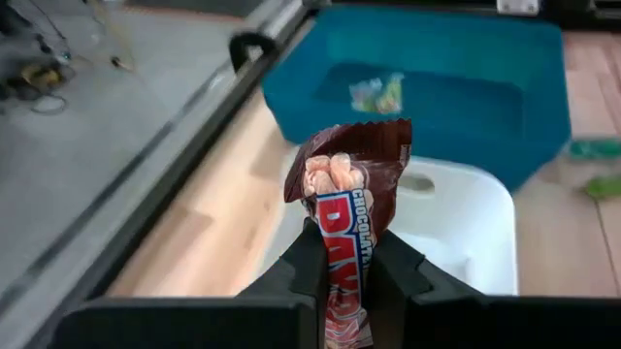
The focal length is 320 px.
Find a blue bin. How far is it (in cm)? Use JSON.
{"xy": [437, 87], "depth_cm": 37.0}
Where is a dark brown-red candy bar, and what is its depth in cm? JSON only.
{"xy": [354, 170], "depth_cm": 8.2}
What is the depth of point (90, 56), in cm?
242.5
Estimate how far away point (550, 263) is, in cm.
22.9
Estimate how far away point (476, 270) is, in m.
0.20
